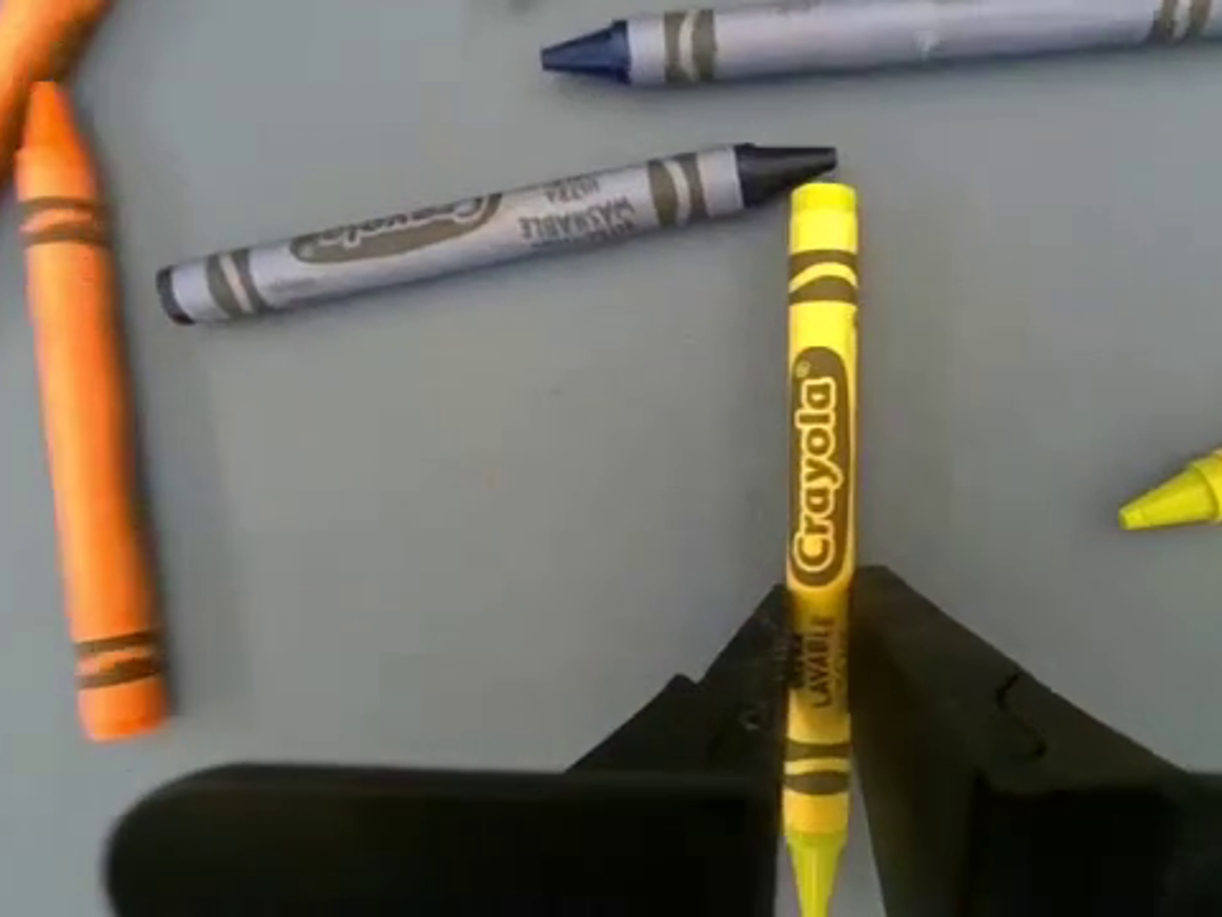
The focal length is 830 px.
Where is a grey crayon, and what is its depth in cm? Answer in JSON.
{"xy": [490, 227], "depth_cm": 10.0}
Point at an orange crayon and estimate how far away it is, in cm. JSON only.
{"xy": [87, 419], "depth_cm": 10.5}
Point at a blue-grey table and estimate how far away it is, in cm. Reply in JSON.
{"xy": [454, 561], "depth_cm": 10.6}
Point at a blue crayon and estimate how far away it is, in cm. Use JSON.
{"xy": [912, 39], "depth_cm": 9.8}
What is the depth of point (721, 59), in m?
0.100
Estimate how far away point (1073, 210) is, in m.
0.097
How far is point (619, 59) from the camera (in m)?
0.098
